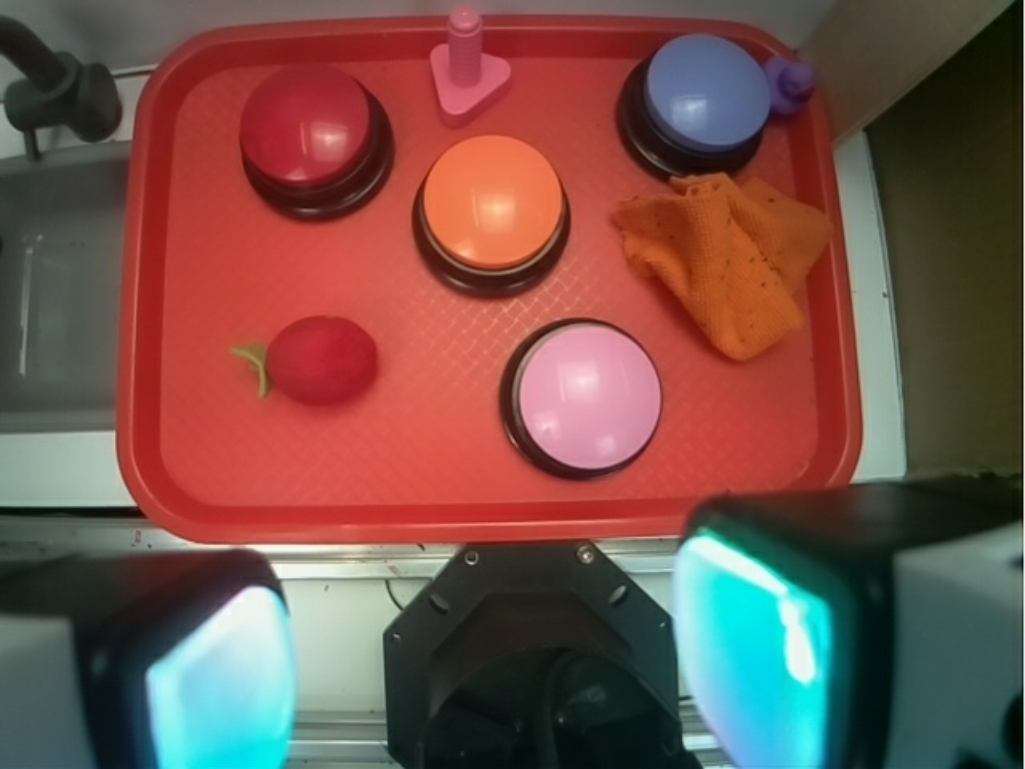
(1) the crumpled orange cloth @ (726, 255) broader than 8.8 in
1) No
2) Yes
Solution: 1) No
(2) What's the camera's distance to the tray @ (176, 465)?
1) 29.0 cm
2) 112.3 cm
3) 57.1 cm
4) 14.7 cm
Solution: 1) 29.0 cm
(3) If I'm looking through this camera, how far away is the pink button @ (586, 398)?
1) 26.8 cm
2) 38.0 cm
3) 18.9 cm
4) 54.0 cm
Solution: 1) 26.8 cm
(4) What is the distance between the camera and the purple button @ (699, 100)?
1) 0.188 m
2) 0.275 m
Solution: 2) 0.275 m
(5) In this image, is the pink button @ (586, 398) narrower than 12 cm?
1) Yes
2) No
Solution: 1) Yes
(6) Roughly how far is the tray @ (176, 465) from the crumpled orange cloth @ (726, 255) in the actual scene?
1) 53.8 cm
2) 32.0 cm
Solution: 2) 32.0 cm
